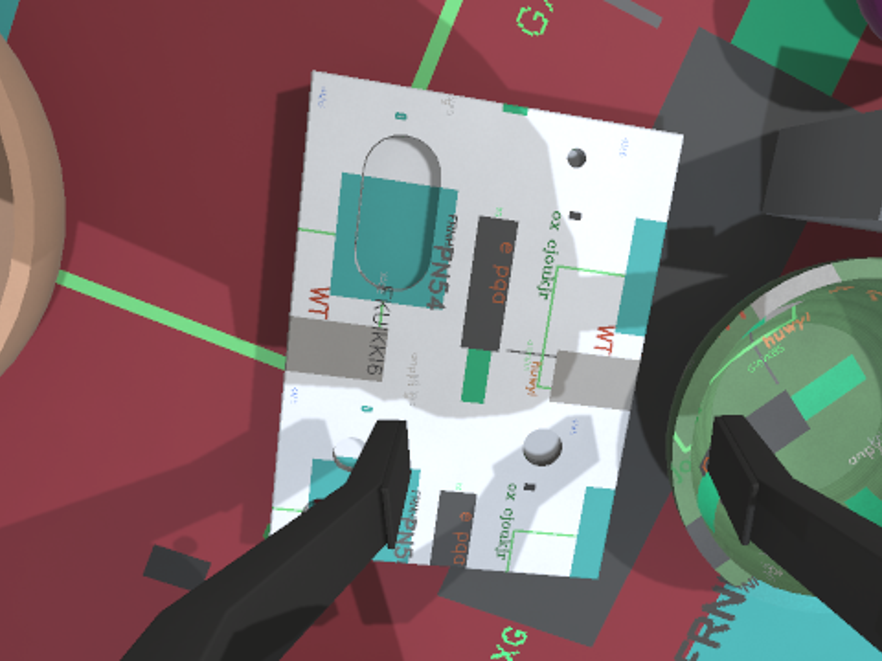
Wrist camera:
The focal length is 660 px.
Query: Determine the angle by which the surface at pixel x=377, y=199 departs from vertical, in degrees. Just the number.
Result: 90
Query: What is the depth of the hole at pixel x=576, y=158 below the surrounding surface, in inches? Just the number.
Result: 0.3
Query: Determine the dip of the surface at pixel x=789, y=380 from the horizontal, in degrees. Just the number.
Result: 0
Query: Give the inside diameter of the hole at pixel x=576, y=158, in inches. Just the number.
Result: 0.2
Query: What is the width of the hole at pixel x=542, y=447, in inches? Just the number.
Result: 0.4
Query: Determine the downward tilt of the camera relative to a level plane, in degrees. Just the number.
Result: 79
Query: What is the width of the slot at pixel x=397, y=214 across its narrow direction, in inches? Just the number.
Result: 0.7
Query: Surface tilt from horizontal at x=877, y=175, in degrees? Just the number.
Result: 90
